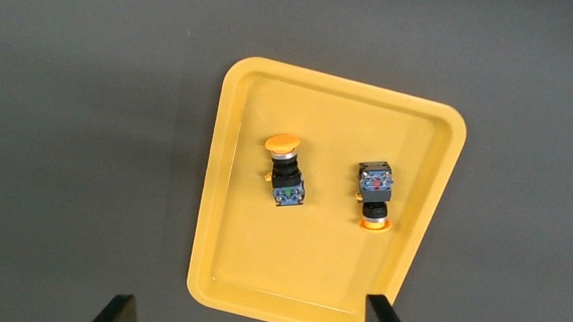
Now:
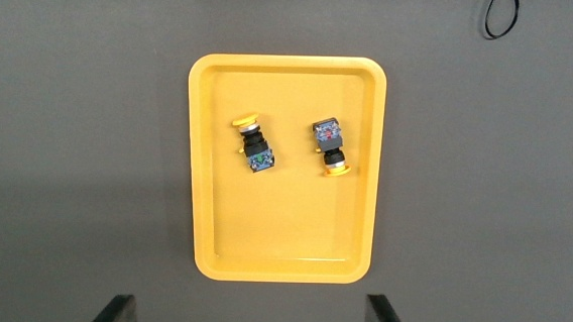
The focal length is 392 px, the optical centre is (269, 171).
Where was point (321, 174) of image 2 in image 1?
[353, 220]
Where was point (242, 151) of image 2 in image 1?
[269, 180]
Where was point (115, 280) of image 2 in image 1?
[92, 277]
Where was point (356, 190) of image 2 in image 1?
[389, 246]
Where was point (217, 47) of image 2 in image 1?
[267, 49]
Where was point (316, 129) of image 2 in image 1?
[363, 174]
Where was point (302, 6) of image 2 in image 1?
[386, 19]
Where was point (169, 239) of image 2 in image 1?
[162, 250]
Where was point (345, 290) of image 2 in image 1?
out of view
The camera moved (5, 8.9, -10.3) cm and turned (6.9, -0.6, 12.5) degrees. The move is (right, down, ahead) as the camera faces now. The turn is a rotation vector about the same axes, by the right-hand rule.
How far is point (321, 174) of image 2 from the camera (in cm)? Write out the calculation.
Same point in image 1: (353, 220)
Lens distortion: small
Corrected for the turn = (353, 220) rotated by (-6.9, 0.6, -12.5) degrees = (373, 248)
Shift in y = 248 - 174 = 74 px
Pixels from centre = 248 - 171 = 77 px
Depth = (focal length * move down - pixels from centre * move ahead) / shift = (392 * 8.9 - 77 * (-10.3)) / 74 = (3488.8 - (-793.1)) / 74 = 4281.9 / 74 = 57.9 cm
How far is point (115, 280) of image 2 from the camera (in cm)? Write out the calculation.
Same point in image 1: (92, 277)
Lens distortion: small
Corrected for the turn = (92, 277) rotated by (-6.9, 0.6, -12.5) degrees = (122, 366)
Shift in y = 366 - 280 = 86 px
Pixels from centre = 366 - 171 = 195 px
Depth = (focal length * move down - pixels from centre * move ahead) / shift = (392 * 8.9 - 195 * (-10.3)) / 86 = (3488.8 - (-2008.5)) / 86 = 5497.3 / 86 = 63.9 cm
